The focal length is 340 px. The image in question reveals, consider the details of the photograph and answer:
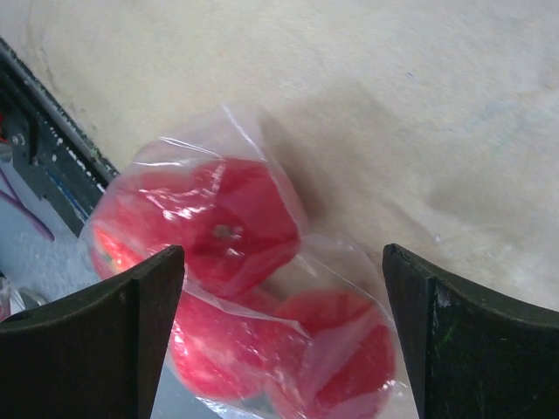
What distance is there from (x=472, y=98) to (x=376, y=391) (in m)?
0.140

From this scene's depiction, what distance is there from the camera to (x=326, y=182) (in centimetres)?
19.6

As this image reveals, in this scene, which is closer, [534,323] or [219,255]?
[534,323]

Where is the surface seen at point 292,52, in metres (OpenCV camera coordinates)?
(0.004, -0.085, 0.179)

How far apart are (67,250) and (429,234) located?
458mm

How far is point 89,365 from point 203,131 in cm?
18.4

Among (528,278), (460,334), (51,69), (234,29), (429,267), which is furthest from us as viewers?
(51,69)

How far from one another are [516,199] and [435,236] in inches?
1.56

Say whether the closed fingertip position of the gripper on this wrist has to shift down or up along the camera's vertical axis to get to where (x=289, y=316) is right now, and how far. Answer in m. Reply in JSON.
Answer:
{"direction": "down", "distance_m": 0.036}

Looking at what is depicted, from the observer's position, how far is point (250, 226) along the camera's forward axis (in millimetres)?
159

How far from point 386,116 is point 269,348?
0.127m

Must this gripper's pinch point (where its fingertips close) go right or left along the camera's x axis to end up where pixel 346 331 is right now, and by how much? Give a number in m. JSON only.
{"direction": "right", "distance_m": 0.030}

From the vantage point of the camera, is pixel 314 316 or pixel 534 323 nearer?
pixel 534 323

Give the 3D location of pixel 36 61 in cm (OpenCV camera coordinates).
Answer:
(-24.7, -15.1, 33.6)

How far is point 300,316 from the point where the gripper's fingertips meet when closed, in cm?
4.2

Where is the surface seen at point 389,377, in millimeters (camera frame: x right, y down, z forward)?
(52, 81, 169)

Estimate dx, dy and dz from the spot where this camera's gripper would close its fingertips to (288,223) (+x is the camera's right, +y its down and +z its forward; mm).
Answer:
(3, -11, 21)

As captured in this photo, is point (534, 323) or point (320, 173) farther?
point (320, 173)

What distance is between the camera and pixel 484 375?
74mm

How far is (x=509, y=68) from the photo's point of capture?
0.428ft

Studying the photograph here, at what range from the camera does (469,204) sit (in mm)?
157

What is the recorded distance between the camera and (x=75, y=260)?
44.8 cm

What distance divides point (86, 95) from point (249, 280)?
0.253 meters

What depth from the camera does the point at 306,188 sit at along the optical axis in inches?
8.08

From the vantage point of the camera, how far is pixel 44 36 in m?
0.310

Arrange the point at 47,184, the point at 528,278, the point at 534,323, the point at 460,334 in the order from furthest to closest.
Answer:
the point at 47,184 → the point at 528,278 → the point at 460,334 → the point at 534,323

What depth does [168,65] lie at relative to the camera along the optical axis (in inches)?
9.21
